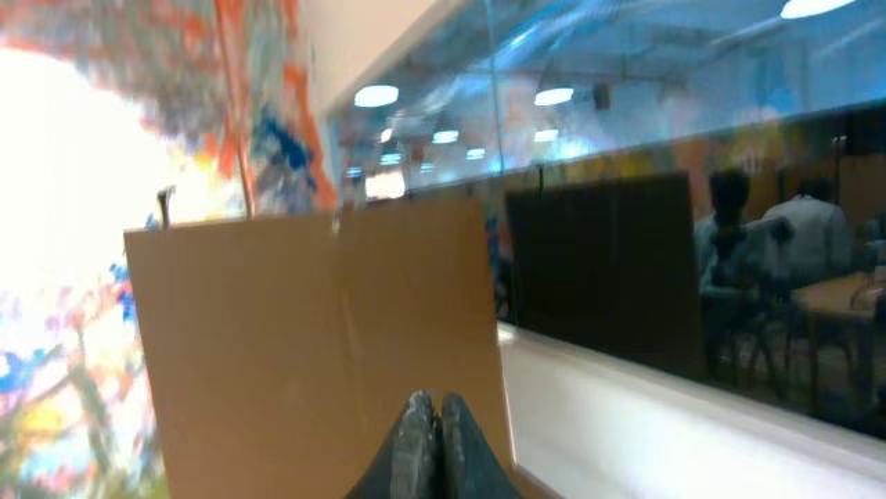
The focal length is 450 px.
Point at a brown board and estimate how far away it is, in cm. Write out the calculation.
Pixel: (319, 345)
Opposite edges: (149, 374), (496, 335)
Span in the image = √((496 − 149)² + (374 − 335)²) = 349 px
Physical span ≈ 80.0 cm
Depth = focal length × physical span ÷ span in the image = 450 × 80.0 ÷ 349 = 103.2 cm
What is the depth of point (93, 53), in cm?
196.7
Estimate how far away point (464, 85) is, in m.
1.44
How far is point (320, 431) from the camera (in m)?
1.01
